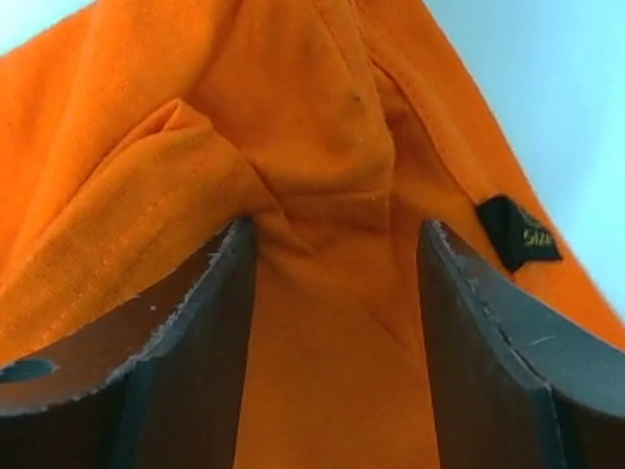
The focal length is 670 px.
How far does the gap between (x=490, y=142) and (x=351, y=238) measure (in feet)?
0.167

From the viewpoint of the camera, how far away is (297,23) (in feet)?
0.529

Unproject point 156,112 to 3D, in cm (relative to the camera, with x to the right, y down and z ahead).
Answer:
(-3.6, -2.8, 16.0)

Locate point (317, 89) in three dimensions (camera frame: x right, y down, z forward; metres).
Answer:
(0.002, -0.035, 0.164)

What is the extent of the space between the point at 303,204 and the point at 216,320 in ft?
0.185

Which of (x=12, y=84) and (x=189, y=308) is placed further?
(x=12, y=84)

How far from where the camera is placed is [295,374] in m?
0.170

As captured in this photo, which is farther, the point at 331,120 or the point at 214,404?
the point at 331,120

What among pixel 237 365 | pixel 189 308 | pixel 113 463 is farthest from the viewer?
pixel 237 365

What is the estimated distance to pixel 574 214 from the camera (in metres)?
0.202

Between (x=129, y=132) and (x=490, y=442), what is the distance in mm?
109

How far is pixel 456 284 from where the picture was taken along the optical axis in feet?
0.376

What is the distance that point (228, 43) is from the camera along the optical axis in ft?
0.539

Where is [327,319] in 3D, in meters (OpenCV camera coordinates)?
(0.004, 0.021, 0.170)

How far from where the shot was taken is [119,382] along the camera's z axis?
0.077 metres

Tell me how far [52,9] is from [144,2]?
0.039 m

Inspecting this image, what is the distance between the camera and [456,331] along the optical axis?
11.2 centimetres

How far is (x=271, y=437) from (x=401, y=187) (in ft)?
0.232

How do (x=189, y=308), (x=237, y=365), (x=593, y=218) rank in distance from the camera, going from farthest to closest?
(x=593, y=218) > (x=237, y=365) > (x=189, y=308)

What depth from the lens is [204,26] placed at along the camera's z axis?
16.1 cm

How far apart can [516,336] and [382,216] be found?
0.081 metres

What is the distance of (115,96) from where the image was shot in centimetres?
15.8

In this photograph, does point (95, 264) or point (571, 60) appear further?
point (571, 60)
